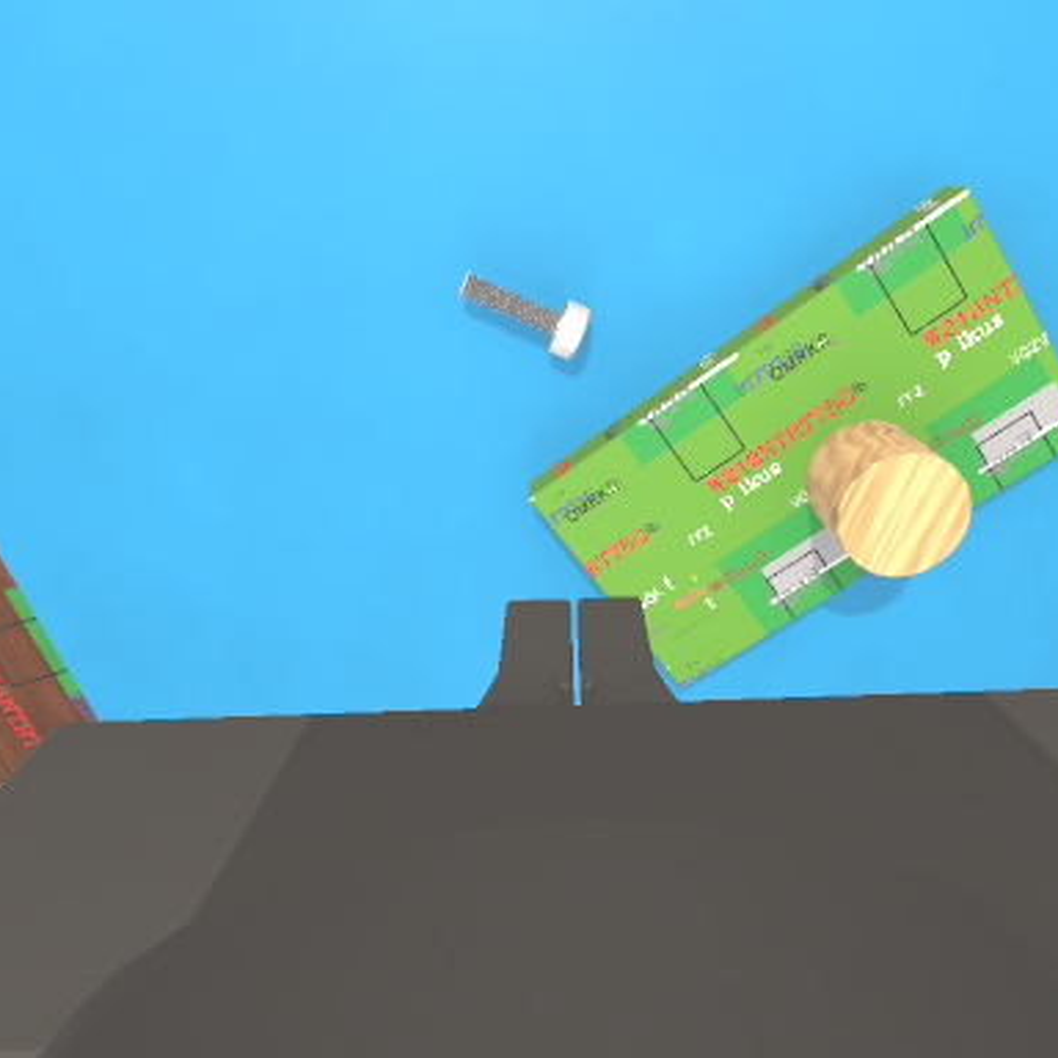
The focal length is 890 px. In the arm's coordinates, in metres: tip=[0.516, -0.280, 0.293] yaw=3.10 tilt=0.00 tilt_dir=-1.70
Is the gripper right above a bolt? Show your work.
Bolt: at (533, 312)
Where the gripper would land: (564, 359)
Gap right in the picture ≈ -0.010 m
Gap up in the picture ≈ 0.019 m
Picture right, in the arm's axes = (cos(yaw), sin(yaw)) = (cos(3.10), sin(3.10)) = (-0.999, 0.042)
Picture up, in the arm's axes = (-sin(yaw), cos(yaw)) = (-0.042, -0.999)
Move = gap right × picture right + gap up × picture up = -0.010 × (-0.999, 0.042) + 0.019 × (-0.042, -0.999) = (0.009, -0.019) m
Goal = tip + move = (0.516, -0.280) + (0.009, -0.019) = (0.525, -0.299) m
Distance to move = √(0.009² + (-0.019)²) = 0.021 m
Lined up (within 0.02 m)? 0.021 ≥ 0.02, so no
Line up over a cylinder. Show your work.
Cylinder: at (888, 497)
Where the gripper would land: (564, 359)
Gap right in the picture ≈ 0.101 m
Gap up in the picture ≈ -0.037 m
Picture right, in the arm's axes = (cos(yaw), sin(yaw)) = (cos(3.10), sin(3.10)) = (-0.999, 0.042)
Picture up, in the arm's axes = (-sin(yaw), cos(yaw)) = (-0.042, -0.999)
Move = gap right × picture right + gap up × picture up = 0.101 × (-0.999, 0.042) + (-0.037) × (-0.042, -0.999) = (-0.099, 0.041) m
Goal = tip + move = (0.516, -0.280) + (-0.099, 0.041) = (0.417, -0.239) m
Distance to move = √((-0.099)² + 0.041²) = 0.107 m
Lined up before moving (within 0.02 m)? 0.107 ≥ 0.02, so no
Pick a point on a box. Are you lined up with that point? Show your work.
Box: at (775, 395)
Where the gripper would land: (564, 359)
Gap right in the picture ≈ 0.074 m
Gap up in the picture ≈ -0.012 m
Picture right, in the arm's axes = (cos(yaw), sin(yaw)) = (cos(3.10), sin(3.10)) = (-0.999, 0.042)
Picture up, in the arm's axes = (-sin(yaw), cos(yaw)) = (-0.042, -0.999)
Move = gap right × picture right + gap up × picture up = 0.074 × (-0.999, 0.042) + (-0.012) × (-0.042, -0.999) = (-0.073, 0.015) m
Goal = tip + move = (0.516, -0.280) + (-0.073, 0.015) = (0.443, -0.265) m
Distance to move = √((-0.073)² + 0.015²) = 0.075 m
Lined up (within 0.02 m)? 0.075 ≥ 0.02, so no
